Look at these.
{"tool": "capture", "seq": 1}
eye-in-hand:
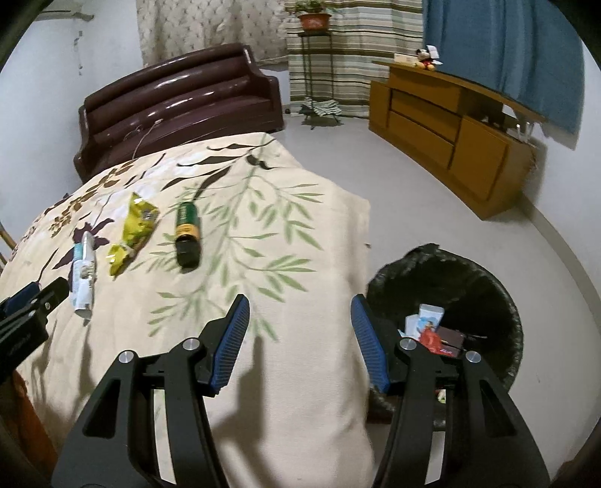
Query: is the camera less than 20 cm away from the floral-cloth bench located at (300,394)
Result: yes
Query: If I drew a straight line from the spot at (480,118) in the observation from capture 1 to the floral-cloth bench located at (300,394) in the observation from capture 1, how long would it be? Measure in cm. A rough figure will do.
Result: approx 152 cm
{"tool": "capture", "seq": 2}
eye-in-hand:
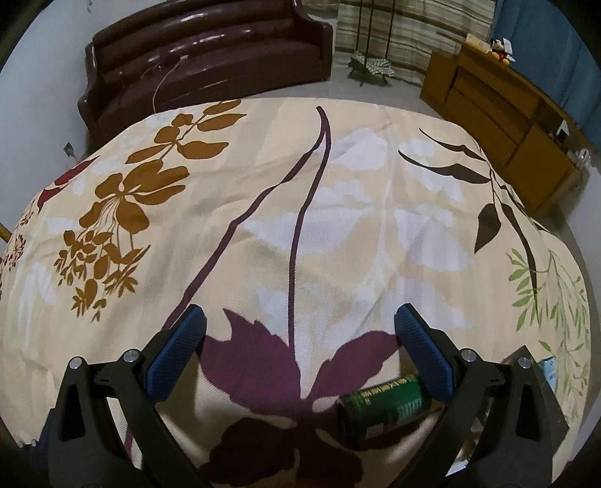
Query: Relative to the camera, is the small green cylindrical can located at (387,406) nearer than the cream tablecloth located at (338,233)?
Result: yes
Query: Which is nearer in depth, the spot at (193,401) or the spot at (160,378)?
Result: The spot at (160,378) is closer.
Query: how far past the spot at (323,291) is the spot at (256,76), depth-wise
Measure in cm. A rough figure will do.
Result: That's about 116 cm.
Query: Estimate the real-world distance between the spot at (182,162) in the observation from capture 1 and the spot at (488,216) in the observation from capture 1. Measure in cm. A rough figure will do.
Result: Estimated: 146 cm.
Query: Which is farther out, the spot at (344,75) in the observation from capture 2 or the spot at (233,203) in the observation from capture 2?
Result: My answer is the spot at (344,75) in the observation from capture 2.
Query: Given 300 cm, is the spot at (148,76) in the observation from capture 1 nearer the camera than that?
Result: yes
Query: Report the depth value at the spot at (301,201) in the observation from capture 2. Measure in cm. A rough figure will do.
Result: Looks like 15 cm.
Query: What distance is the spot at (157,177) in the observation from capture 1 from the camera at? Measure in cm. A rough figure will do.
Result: It's roughly 33 cm from the lens.
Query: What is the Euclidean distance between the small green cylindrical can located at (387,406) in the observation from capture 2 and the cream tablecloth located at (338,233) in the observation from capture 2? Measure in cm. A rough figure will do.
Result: They're about 9 cm apart.
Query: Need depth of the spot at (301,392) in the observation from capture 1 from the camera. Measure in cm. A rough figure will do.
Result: The camera is 11 cm from the spot at (301,392) in the observation from capture 1.
